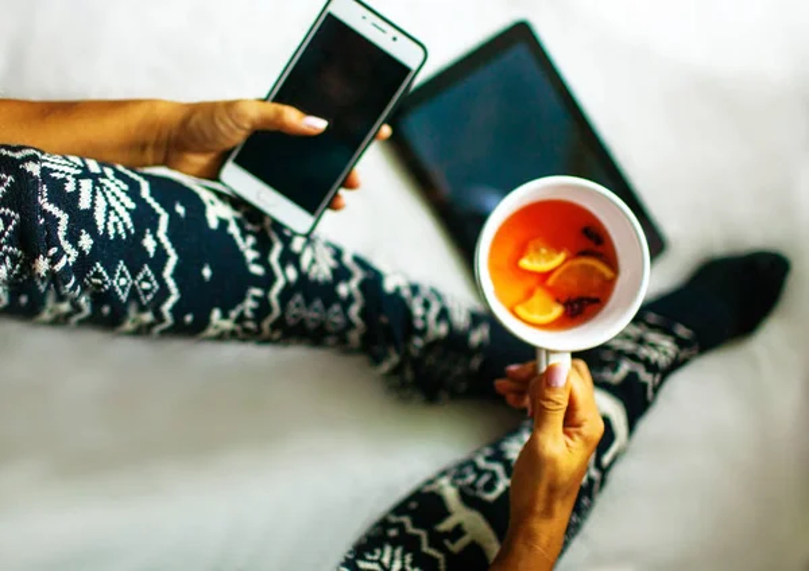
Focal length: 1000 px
Which lies at the greater depth: the phone screen at [333, 98] or the black tablet? Answer in a sentence.

Depth comparison of the phone screen at [333, 98] and the black tablet: the farther is the black tablet.

So is the tea in mug at [553, 264] further from the camera than 40 cm, would you say?

Yes.

Give me the depth of the white ceramic mug at [626, 265]. Answer in a sentence.

From the lens, the white ceramic mug at [626, 265] is about 57 cm away.

how far away is the point at [18, 68] from the camera in this shot
Answer in a sentence.

The image puts the point at [18, 68] at a depth of 75 cm.

depth of the orange slice at [581, 276]
Answer in a sentence.

The orange slice at [581, 276] is at a depth of 58 cm.

